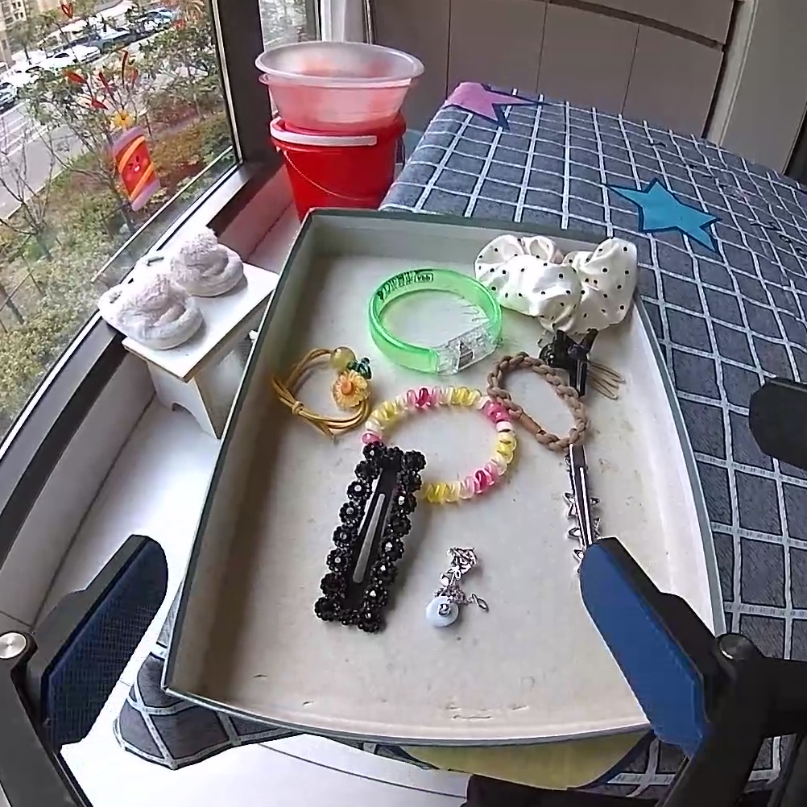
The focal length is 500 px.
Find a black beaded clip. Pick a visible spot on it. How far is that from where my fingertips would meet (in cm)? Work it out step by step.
Where the fingertips would meet: pixel (372, 526), depth ≈ 13.1 cm
Black beaded clip: pixel (378, 506), depth ≈ 20.4 cm
Forward = object depth - fingertip depth = 20.4 - 13.1 = 7.3 cm
Right of the fingertips ≈ 0.2 cm
Down from the fingertips ≈ 1.1 cm
Distance = √(forward² + right² + down²) = √(7.3² + 0.2² + 1.1²) = 7.4 cm
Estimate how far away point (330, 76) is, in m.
1.127
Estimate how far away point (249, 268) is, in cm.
92.4
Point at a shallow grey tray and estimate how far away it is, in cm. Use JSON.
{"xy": [517, 672], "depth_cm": 17.1}
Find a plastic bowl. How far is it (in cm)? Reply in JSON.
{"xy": [324, 88], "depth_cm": 90.2}
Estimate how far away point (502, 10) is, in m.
1.114
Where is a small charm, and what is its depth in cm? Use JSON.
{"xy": [445, 607], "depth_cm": 18.4}
